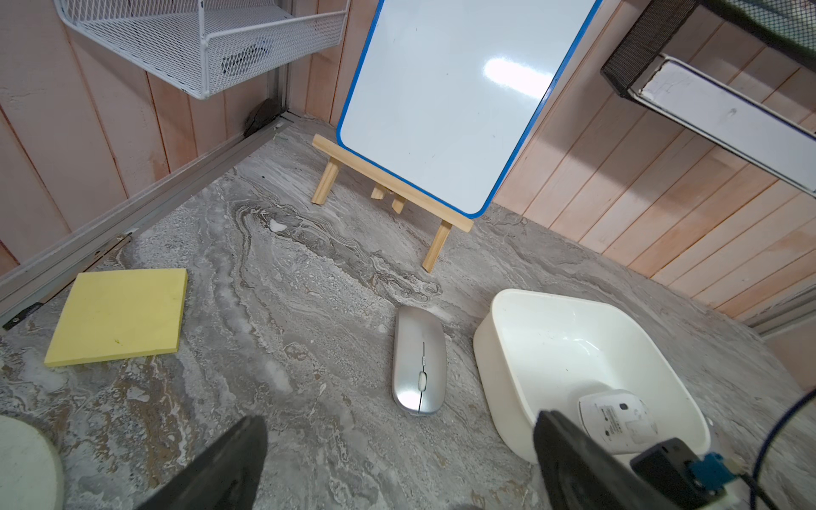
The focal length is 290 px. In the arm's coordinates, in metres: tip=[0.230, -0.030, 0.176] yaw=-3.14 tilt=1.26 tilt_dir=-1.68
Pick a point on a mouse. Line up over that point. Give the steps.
Mouse: at (420, 355)
Going straight down, the gripper lands at: (325, 496)
Offset right in the picture ≈ 0.071 m
Offset up in the picture ≈ 0.103 m
Picture right, in the arm's axes = (cos(yaw), sin(yaw)) = (cos(-3.14), sin(-3.14)) = (-1.000, -0.002)
Picture up, in the arm's axes = (-sin(yaw), cos(yaw)) = (0.002, -1.000)
Move = offset right * picture right + offset up * picture up = 0.071 * (-1.000, -0.002) + 0.103 * (0.002, -1.000) = (-0.071, -0.103) m
New position = tip + move = (0.230, -0.030) + (-0.071, -0.103) = (0.159, -0.133) m
Length of the move = sqrt((-0.071)^2 + (-0.103)^2) = 0.125 m
Already lined up (within 0.02 m)? 0.125 >= 0.02, so no
